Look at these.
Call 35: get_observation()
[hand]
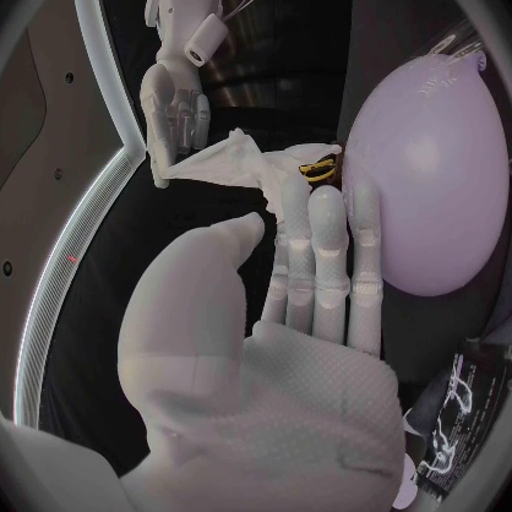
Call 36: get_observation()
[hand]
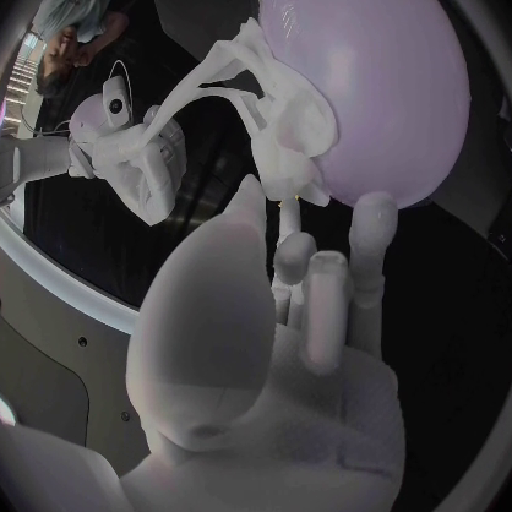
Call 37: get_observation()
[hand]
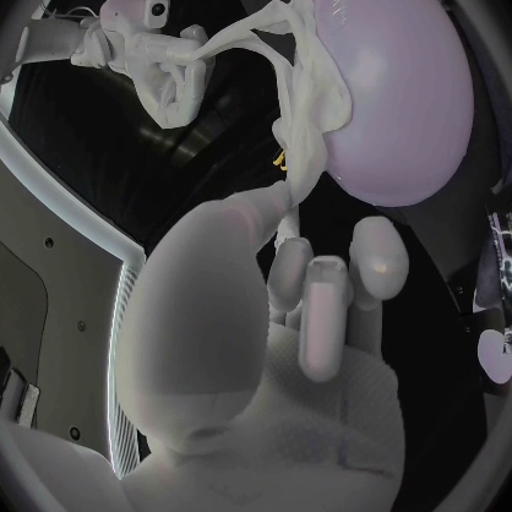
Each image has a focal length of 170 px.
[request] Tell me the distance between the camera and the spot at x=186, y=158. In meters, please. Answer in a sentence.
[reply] The camera is separated from the spot at x=186, y=158 by 1.094 meters.
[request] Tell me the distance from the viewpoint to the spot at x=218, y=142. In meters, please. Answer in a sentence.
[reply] In camera coordinates, the spot at x=218, y=142 has a depth of 1.083 meters.
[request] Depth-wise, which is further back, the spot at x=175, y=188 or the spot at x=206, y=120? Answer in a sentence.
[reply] In terms of distance to the camera, between the spot at x=175, y=188 and the spot at x=206, y=120 the larger belongs to the spot at x=175, y=188.
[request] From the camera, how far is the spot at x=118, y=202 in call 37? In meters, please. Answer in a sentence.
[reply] The camera is separated from the spot at x=118, y=202 in call 37 by 1.098 meters.
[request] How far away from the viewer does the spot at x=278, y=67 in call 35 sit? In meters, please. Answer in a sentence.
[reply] From the lens, the spot at x=278, y=67 in call 35 is about 0.781 meters away.
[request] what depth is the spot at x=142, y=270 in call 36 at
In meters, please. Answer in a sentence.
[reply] The depth of the spot at x=142, y=270 in call 36 is 1.189 meters.
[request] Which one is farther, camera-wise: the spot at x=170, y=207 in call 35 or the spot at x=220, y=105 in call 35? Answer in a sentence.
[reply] From the camera's viewpoint, the farther of the spot at x=170, y=207 in call 35 and the spot at x=220, y=105 in call 35 is the spot at x=220, y=105 in call 35.
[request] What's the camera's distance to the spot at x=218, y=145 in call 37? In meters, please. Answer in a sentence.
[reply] The range from the camera to the spot at x=218, y=145 in call 37 is 1.094 meters.
